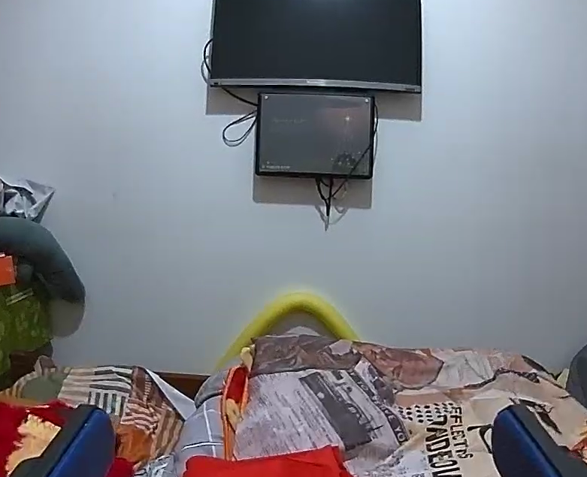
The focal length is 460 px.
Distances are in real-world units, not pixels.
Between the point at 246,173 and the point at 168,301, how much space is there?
553 mm

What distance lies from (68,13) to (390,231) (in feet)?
5.034

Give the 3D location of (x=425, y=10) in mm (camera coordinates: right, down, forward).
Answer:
(476, -846, 1505)

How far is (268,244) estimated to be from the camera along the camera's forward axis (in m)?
1.627

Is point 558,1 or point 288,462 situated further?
point 558,1

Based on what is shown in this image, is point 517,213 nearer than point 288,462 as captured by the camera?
No

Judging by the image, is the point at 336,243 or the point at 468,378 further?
the point at 336,243

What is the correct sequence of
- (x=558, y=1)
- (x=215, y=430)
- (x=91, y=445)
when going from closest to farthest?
(x=91, y=445)
(x=215, y=430)
(x=558, y=1)

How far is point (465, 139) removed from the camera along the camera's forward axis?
1.558m

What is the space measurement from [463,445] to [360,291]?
98.7 centimetres

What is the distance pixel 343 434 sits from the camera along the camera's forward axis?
2.282 ft

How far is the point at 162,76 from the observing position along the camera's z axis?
61.85 inches

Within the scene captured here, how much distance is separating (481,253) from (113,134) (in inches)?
56.15

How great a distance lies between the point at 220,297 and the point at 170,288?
0.193m

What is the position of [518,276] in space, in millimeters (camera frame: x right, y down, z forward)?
(857, 130, 1607)

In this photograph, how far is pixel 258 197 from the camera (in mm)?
1609

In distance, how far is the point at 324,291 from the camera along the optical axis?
64.54 inches

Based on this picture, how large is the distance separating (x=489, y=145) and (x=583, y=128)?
0.441 m

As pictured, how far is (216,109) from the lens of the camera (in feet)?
5.182

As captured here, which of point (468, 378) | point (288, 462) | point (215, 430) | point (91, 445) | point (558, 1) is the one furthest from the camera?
point (558, 1)

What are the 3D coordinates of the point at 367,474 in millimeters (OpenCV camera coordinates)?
(110, 350, 618)

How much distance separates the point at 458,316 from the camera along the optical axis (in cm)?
163.5

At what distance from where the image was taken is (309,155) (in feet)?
4.944
